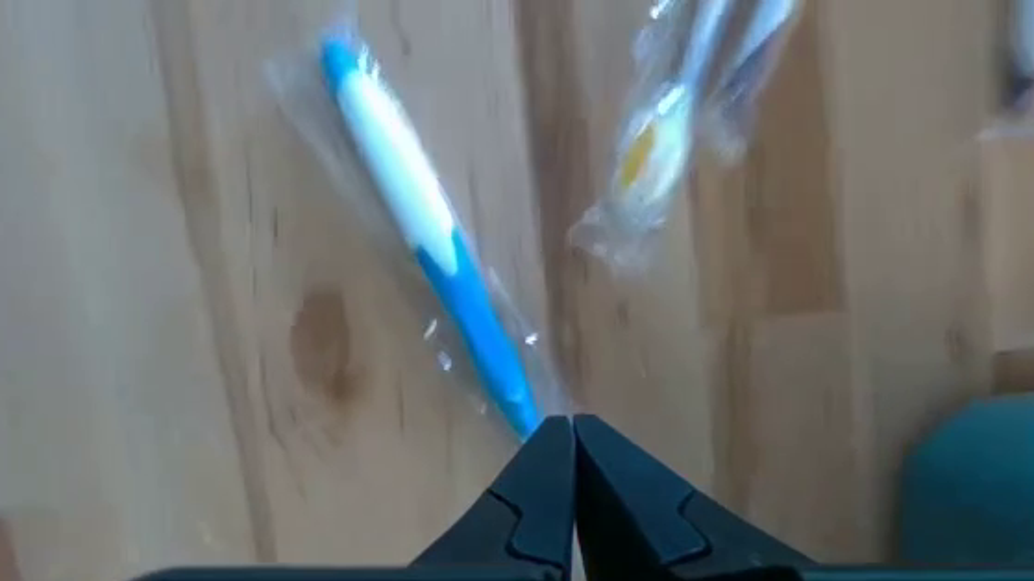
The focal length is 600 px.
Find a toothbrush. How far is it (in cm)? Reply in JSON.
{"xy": [393, 156], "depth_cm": 16.3}
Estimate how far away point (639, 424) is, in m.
0.177
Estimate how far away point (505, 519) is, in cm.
6.6
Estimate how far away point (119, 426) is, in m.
0.170
